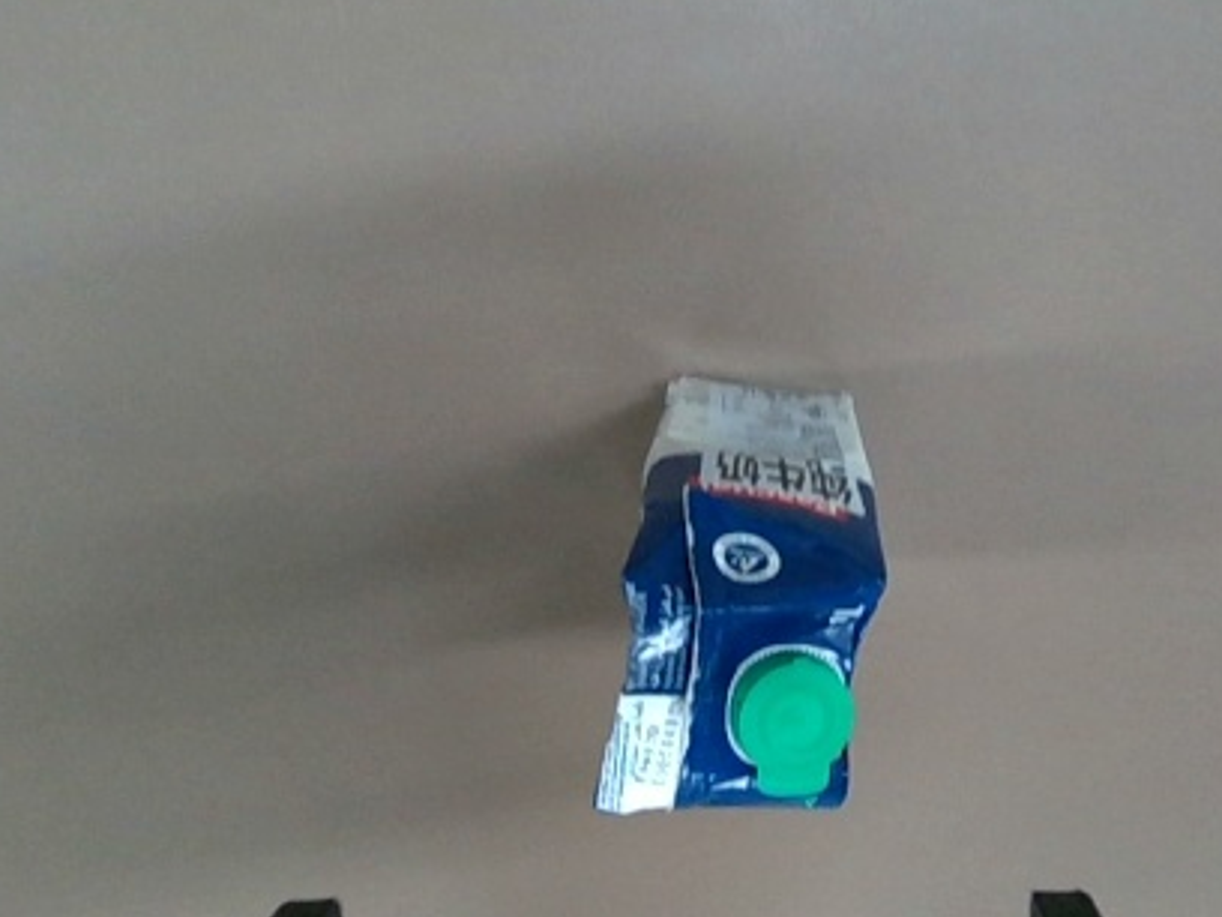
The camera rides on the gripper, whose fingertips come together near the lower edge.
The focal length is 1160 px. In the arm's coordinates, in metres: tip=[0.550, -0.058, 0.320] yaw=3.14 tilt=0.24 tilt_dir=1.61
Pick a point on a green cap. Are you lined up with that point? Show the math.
Green cap: at (795, 711)
Spot straight below the gripper: (710, 508)
Gap right in the picture ≈ 0.021 m
Gap up in the picture ≈ -0.040 m
Picture right, in the arm's axes = (cos(yaw), sin(yaw)) = (cos(3.14), sin(3.14)) = (-1.000, 0.002)
Picture up, in the arm's axes = (-sin(yaw), cos(yaw)) = (-0.002, -1.000)
Move = gap right * picture right + gap up * picture up = 0.021 * (-1.000, 0.002) + (-0.040) * (-0.002, -1.000) = (-0.021, 0.040) m
New position = tip + move = (0.550, -0.058) + (-0.021, 0.040) = (0.529, -0.018) m
Distance to move = sqrt((-0.021)^2 + 0.040^2) = 0.045 m
Lined up (within 0.02 m)? 0.045 >= 0.02, so no
